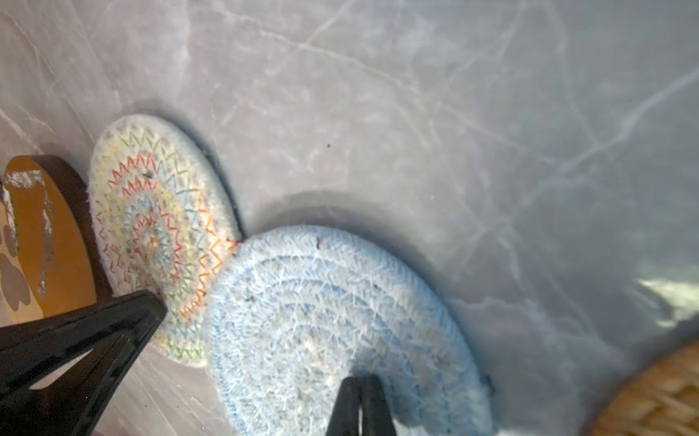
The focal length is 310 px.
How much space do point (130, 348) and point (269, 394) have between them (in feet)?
0.236

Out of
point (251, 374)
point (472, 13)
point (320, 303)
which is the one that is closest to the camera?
point (472, 13)

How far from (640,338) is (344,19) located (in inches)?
3.88

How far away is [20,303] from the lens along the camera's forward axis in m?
0.260

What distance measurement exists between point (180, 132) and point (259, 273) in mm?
63

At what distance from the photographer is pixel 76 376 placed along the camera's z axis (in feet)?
0.465

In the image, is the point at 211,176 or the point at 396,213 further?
the point at 211,176

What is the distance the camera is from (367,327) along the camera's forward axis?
0.090 m

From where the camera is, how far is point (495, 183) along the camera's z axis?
0.070 m

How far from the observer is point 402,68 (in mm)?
76

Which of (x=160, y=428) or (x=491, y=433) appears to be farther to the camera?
(x=160, y=428)

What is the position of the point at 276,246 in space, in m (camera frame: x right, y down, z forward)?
(-0.023, 0.008, 0.099)

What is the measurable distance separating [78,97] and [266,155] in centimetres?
12.5

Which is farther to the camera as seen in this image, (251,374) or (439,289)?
(251,374)

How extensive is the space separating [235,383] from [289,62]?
0.364ft

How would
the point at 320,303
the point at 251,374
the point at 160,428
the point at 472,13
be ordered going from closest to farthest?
the point at 472,13
the point at 320,303
the point at 251,374
the point at 160,428

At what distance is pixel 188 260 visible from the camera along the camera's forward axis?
12.9 centimetres

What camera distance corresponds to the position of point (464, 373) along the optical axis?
0.261 ft

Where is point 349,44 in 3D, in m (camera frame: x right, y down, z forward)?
(0.000, -0.044, 0.082)

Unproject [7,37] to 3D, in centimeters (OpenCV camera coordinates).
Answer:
(-19.4, -9.7, 18.5)

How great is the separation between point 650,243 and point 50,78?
0.256m

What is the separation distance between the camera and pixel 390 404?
0.298 ft

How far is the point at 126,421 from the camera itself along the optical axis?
219mm
